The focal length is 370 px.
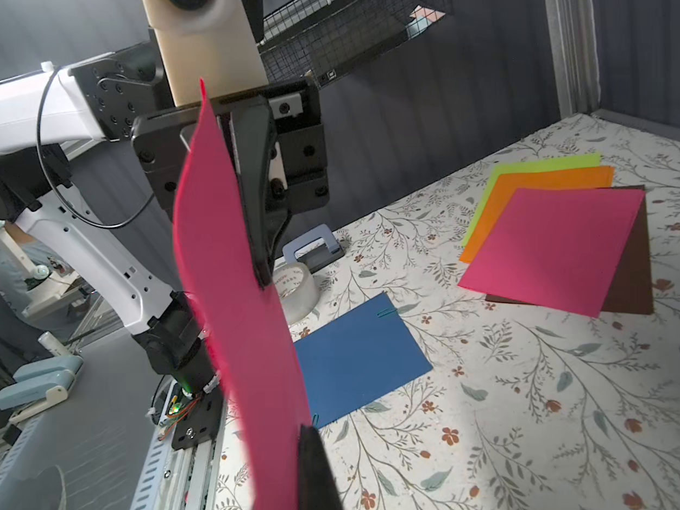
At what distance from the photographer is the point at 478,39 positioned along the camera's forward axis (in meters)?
0.679

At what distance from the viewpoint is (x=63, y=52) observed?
0.584 metres

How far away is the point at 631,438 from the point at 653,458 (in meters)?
0.016

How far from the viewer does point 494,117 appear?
0.754 meters

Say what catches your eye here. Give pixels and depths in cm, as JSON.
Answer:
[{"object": "magenta sheet", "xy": [552, 249], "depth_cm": 48.8}, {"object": "orange sheet", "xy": [529, 182], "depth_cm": 60.9}, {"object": "brown sheet", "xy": [634, 283], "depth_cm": 41.2}]

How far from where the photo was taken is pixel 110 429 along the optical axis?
1.896ft

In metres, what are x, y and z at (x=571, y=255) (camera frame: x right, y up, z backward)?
(0.273, 0.001, -0.469)

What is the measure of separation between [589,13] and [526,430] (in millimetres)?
635

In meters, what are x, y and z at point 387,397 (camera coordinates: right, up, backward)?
(0.051, -0.149, -0.426)

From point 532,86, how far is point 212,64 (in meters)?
0.739

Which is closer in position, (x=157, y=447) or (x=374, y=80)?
(x=157, y=447)

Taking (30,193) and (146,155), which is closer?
(146,155)

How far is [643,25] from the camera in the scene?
0.561m

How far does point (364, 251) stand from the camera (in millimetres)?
658

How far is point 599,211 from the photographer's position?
502 millimetres

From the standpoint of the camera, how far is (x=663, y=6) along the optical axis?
52.3 cm

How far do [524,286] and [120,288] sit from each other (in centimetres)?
49.8

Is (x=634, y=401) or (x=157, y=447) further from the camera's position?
(x=157, y=447)
